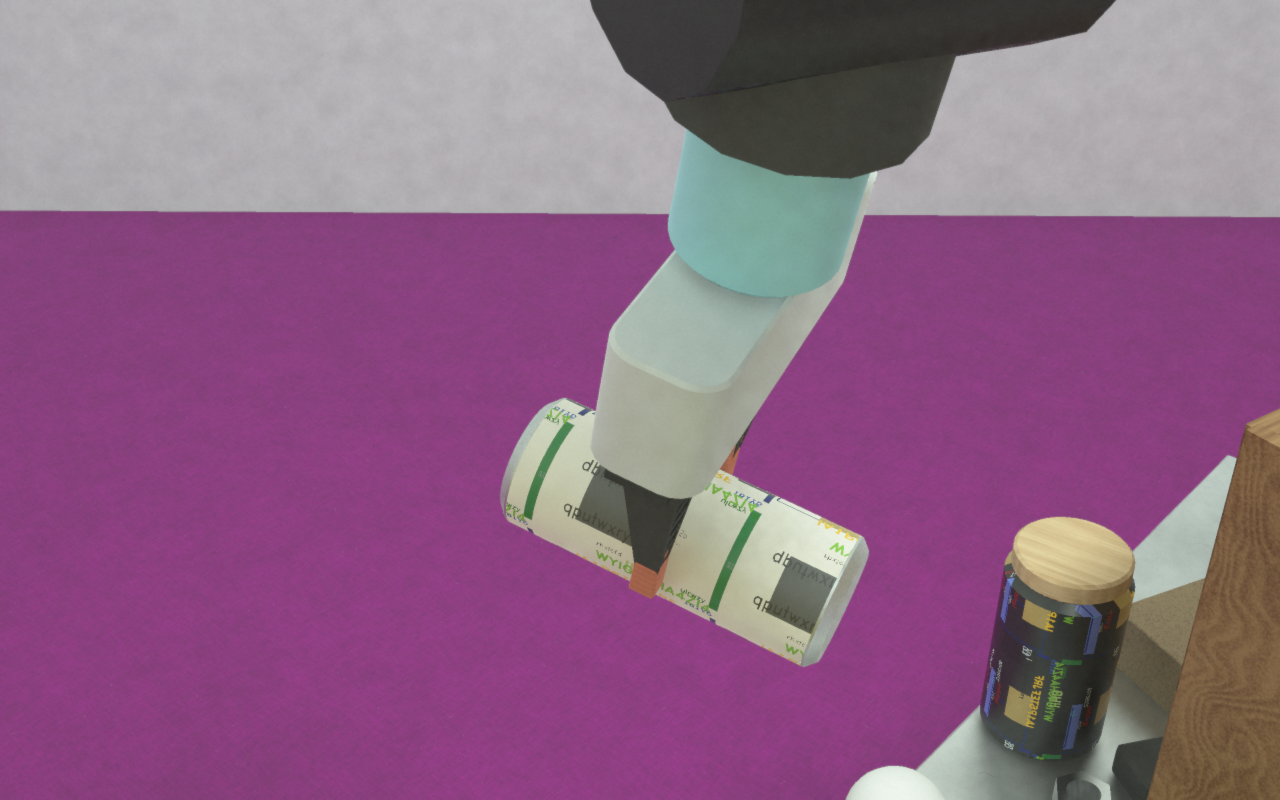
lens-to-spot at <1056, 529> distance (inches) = 37.3
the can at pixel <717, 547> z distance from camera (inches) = 21.6
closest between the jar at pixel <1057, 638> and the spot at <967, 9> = spot at <967, 9>
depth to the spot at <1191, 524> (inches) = 47.2
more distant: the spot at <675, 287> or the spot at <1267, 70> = spot at <1267, 70>
